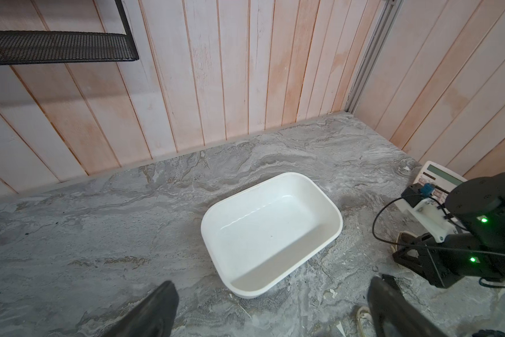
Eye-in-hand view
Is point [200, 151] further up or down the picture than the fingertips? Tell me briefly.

Point [200, 151] is further up in the picture.

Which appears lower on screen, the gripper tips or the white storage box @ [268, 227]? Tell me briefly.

In the image, the gripper tips appear lower than the white storage box @ [268, 227].

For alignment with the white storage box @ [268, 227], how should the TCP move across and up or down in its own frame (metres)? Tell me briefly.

Go 0.007 m left and 0.178 m down.

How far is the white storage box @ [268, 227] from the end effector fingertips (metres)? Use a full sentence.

Right now, the white storage box @ [268, 227] is 0.305 m from the gripper tips.

